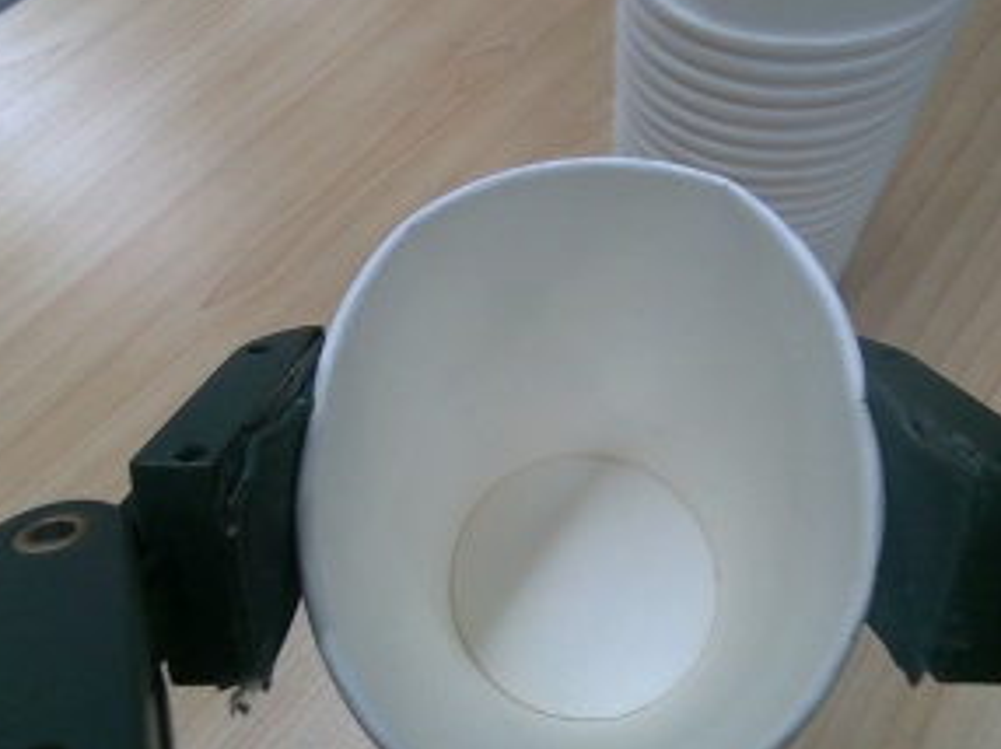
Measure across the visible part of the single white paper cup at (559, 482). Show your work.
Actual span ≈ 6.7 cm
Endpoints: (303, 478), (877, 489)
Span in pixels = √((877 − 303)² + (489 − 478)²) = 574 px
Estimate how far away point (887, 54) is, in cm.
14.3
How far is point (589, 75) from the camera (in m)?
0.28
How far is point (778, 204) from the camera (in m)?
0.18
